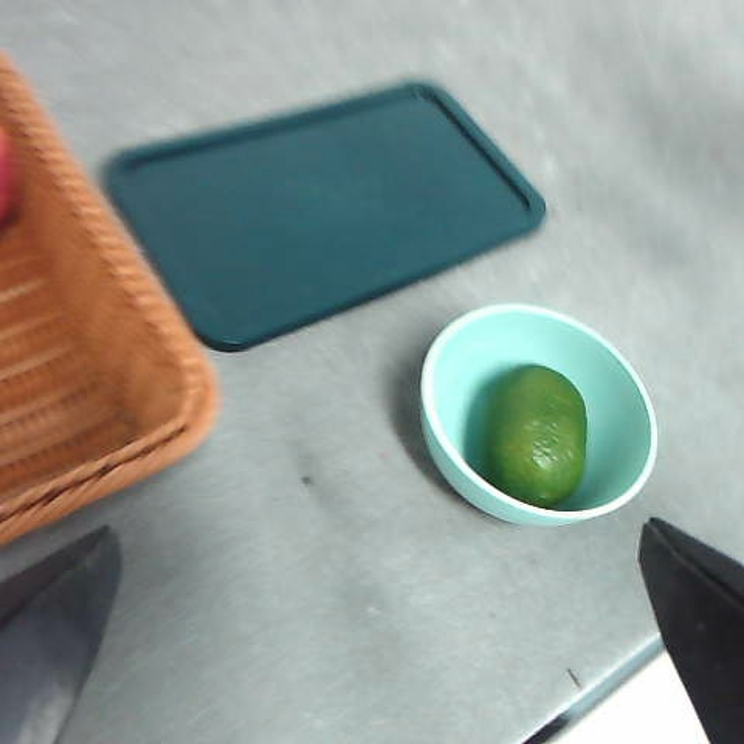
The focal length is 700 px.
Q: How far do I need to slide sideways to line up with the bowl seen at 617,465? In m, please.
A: right: 0.117 m
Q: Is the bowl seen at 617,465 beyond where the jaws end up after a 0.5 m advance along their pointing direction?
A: no
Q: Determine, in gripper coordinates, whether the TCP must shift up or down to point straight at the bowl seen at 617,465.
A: down
